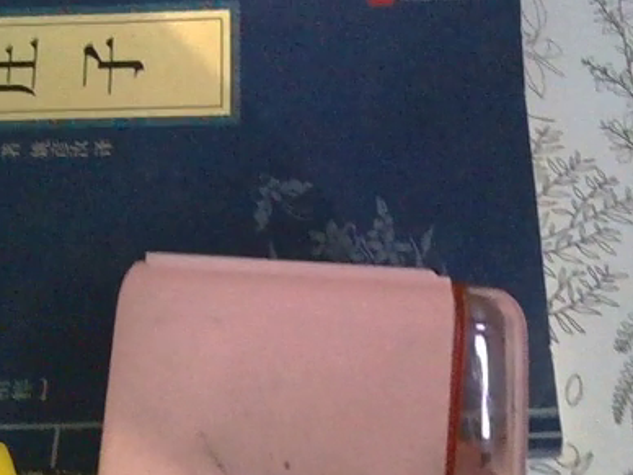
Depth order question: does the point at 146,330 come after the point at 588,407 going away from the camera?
No.
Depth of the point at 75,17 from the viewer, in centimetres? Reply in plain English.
The point at 75,17 sits about 17.2 centimeters away.
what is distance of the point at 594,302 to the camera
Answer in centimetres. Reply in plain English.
Roughly 17.1 centimeters from the viewpoint.
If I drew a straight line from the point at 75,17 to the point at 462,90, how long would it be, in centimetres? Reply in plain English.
10.6 centimeters or so.
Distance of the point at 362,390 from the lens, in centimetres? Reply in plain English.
Roughly 8.8 centimeters from the viewpoint.
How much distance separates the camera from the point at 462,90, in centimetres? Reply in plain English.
Close to 16.4 centimeters.
